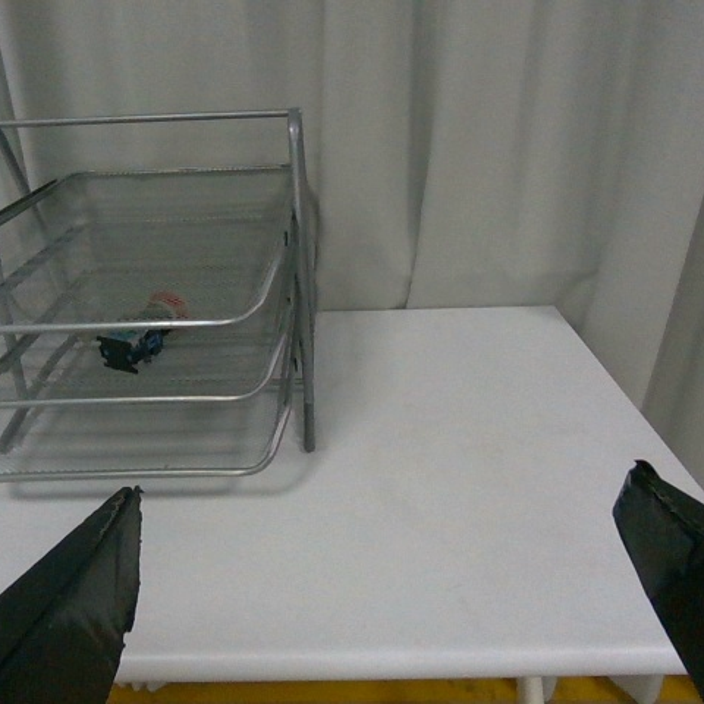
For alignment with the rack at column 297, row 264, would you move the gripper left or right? left
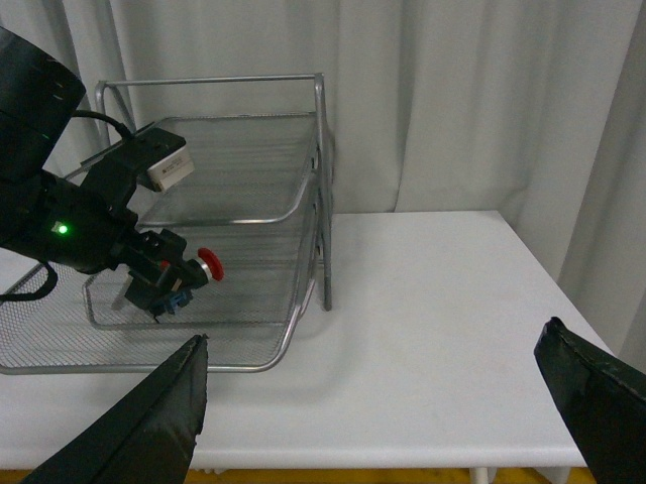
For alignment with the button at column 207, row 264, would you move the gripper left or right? left
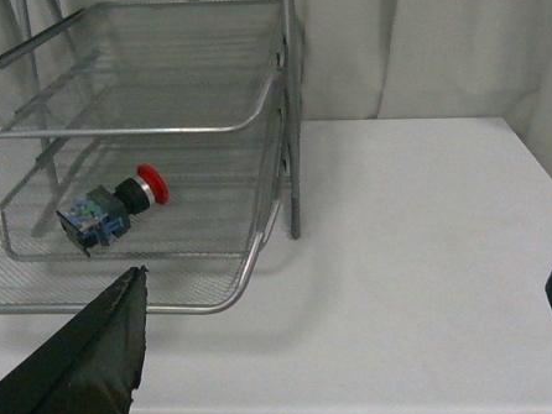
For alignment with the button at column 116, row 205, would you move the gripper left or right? left
